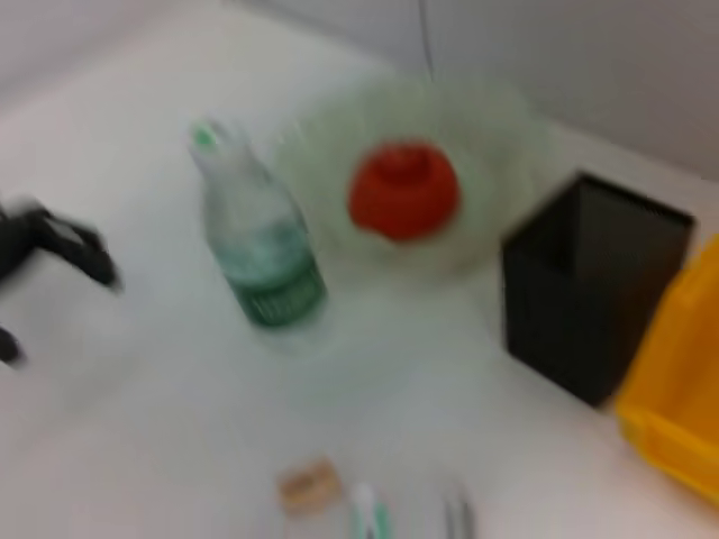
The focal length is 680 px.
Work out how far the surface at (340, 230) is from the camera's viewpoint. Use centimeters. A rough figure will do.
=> 55
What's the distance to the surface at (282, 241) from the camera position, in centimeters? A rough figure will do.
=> 41
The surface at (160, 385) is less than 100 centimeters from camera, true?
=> yes
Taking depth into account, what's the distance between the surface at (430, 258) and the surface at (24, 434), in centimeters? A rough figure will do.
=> 31
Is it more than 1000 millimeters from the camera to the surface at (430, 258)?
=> no
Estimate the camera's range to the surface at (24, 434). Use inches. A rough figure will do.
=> 19
